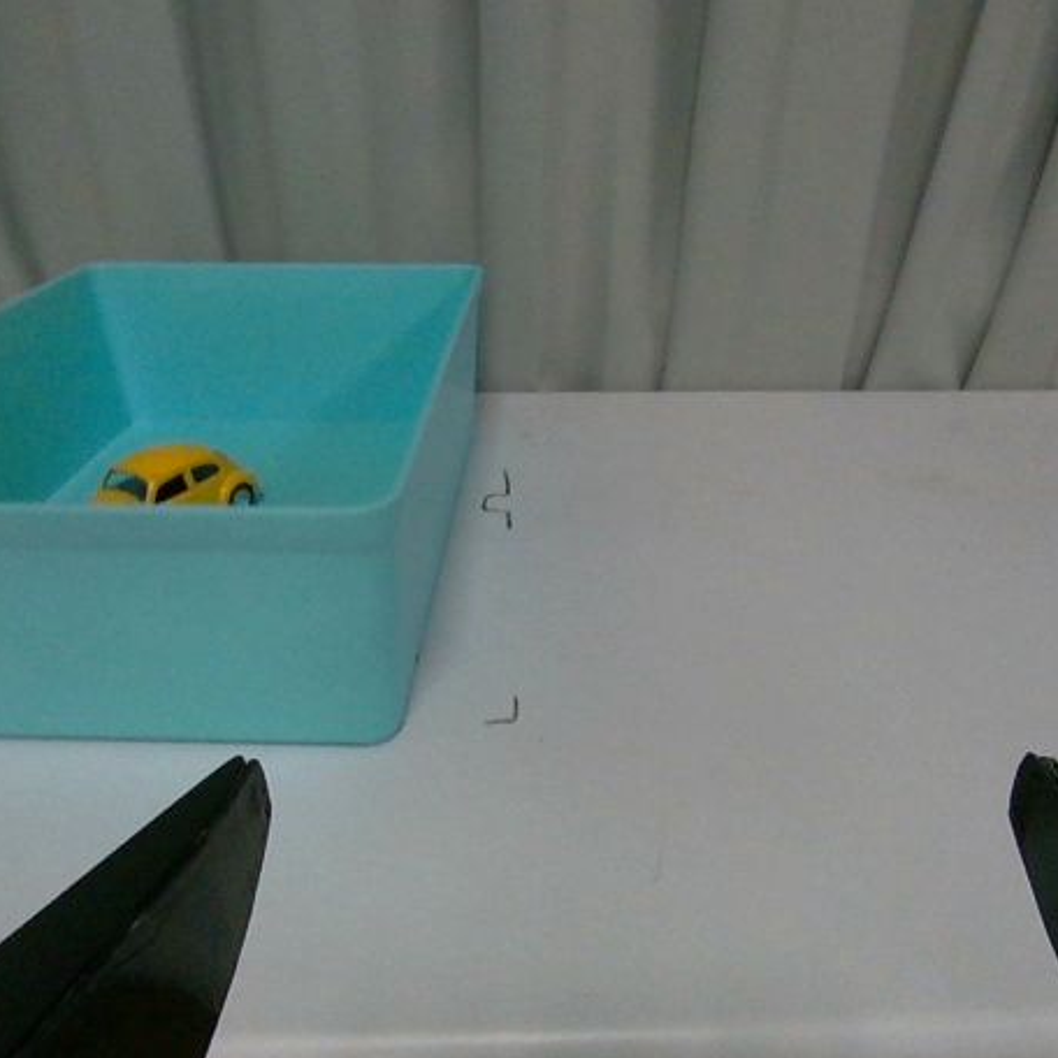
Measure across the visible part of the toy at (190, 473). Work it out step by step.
Actual size: about 7.6 cm
Edge pixels: (108, 472), (252, 475)
Size in pixels = sqrt((252 - 108)^2 + (475 - 472)^2) = 144 px
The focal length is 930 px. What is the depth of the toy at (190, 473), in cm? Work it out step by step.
Depth = focal length * actual size / size in pixels = 930 * 7.6 / 144 = 49.1 cm
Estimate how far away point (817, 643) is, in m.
0.42
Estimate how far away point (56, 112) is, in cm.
51.7
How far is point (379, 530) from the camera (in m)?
0.29
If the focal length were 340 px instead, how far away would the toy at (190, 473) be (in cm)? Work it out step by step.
Depth = focal length * actual size / size in pixels = 340 * 7.6 / 144 = 17.9 cm
